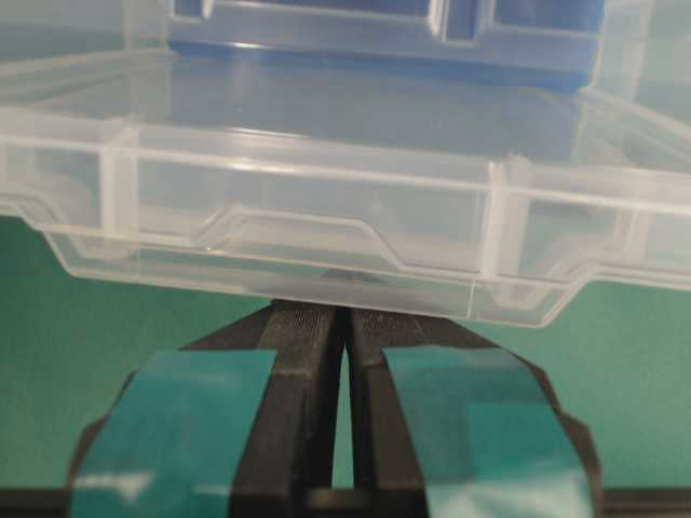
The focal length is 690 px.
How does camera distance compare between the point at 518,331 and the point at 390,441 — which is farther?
the point at 518,331

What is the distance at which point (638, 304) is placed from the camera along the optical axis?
0.28 metres

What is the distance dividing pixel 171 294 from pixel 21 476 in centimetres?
12.7

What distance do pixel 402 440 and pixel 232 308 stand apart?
22.9cm

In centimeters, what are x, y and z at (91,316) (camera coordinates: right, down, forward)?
(-10.7, 2.8, 30.3)

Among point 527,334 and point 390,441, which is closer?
point 390,441

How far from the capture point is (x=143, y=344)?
0.997ft

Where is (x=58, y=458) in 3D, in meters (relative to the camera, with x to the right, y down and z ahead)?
(-0.131, 0.097, 0.326)

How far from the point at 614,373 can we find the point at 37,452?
0.27m

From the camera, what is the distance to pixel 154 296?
0.973 feet

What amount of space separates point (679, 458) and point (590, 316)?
77 mm

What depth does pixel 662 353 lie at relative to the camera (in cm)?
28.0

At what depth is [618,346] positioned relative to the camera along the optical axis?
0.28 meters

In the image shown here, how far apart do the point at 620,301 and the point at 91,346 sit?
0.745 feet

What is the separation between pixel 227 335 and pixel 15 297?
0.24 meters

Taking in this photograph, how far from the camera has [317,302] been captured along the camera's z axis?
4.65 inches

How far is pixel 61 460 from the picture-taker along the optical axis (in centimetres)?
32.6

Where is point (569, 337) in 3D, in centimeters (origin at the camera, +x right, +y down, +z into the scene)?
(9.7, 3.4, 28.2)

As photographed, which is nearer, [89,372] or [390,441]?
[390,441]

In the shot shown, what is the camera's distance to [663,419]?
0.29 m

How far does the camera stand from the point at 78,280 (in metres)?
0.30
